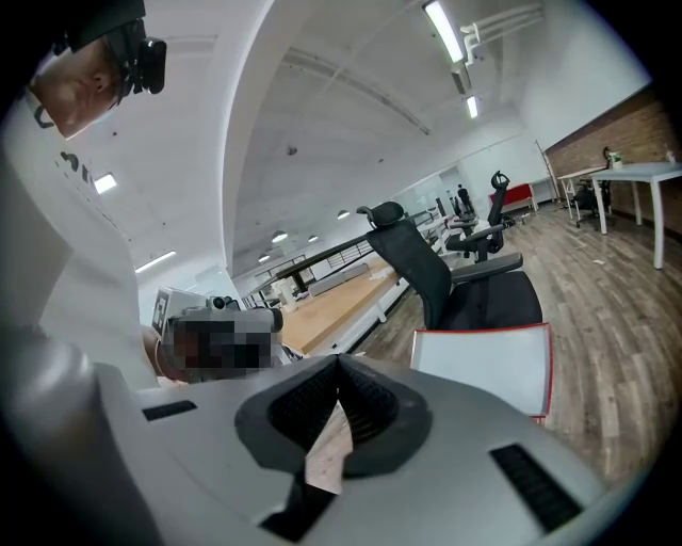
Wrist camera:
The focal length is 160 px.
point (401,286) depth value: 8 feet
depth order point (312,314) vs point (243,143) - farther: point (243,143)
point (393,343) camera range: 5 feet
point (346,138) distance from lens: 10 feet
measured depth of point (231,205): 6 feet
distance between point (231,205) and point (312,314): 7 feet
